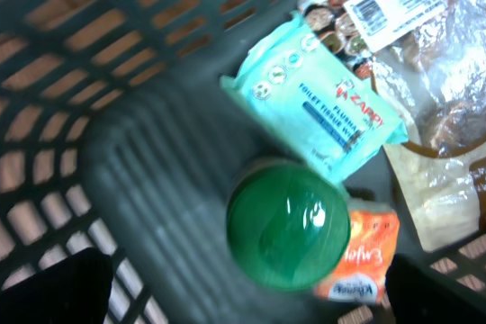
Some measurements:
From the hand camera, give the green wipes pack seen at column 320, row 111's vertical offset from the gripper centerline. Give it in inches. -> 0.5 inches up
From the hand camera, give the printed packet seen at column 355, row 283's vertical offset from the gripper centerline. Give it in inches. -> 3.9 inches down
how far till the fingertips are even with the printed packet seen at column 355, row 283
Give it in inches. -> Roughly 3.2 inches
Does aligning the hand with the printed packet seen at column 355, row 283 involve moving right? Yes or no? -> Yes
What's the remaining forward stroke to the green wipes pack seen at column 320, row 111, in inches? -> Roughly 5.2 inches
